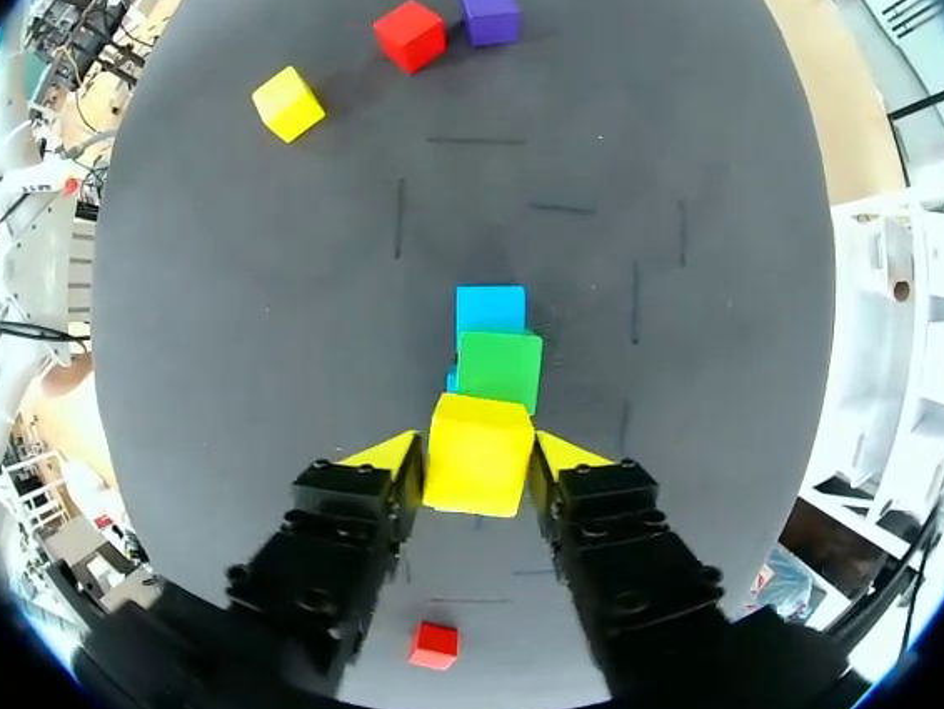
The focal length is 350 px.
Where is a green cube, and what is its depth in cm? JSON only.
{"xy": [497, 361], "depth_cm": 12.4}
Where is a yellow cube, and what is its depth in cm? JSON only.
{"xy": [286, 104], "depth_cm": 14.6}
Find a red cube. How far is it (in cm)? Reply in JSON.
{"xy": [412, 37], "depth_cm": 14.7}
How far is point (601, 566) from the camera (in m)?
0.050
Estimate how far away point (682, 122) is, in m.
0.181
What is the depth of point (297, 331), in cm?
17.9
